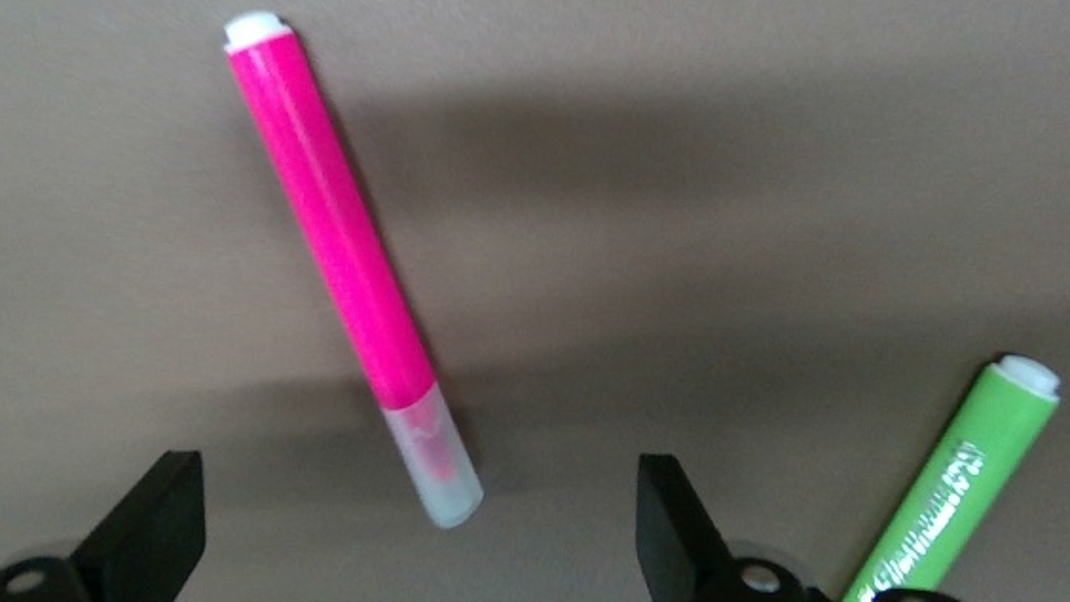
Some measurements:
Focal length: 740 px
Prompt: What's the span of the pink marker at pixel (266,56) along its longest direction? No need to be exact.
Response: 14 centimeters.

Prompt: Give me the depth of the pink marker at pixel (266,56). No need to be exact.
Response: 16 centimeters.

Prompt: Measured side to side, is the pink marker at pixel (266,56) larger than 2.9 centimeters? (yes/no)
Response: No.

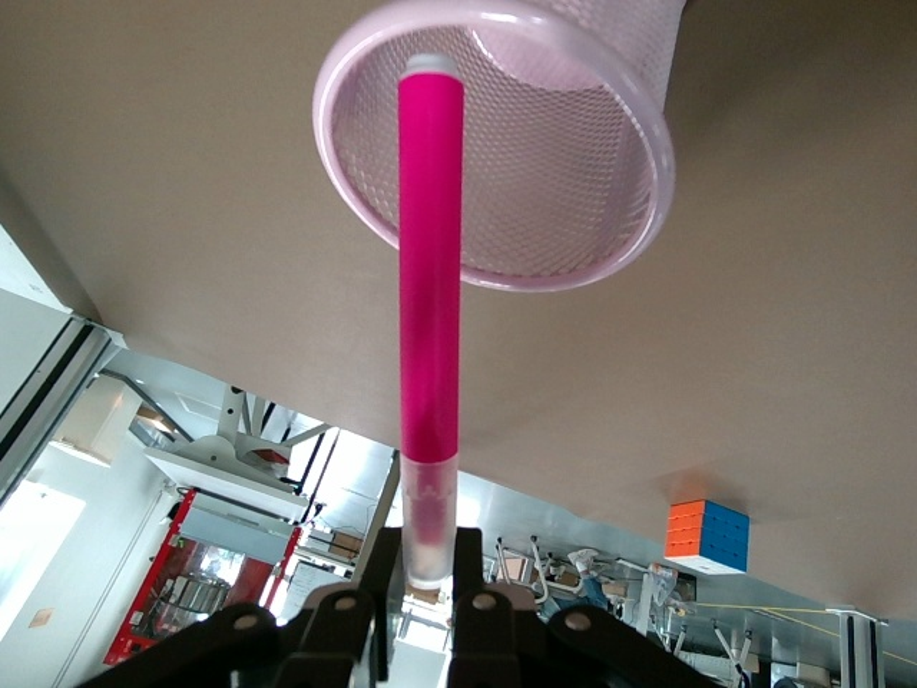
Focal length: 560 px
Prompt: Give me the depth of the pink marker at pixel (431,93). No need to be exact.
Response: 10 centimeters.

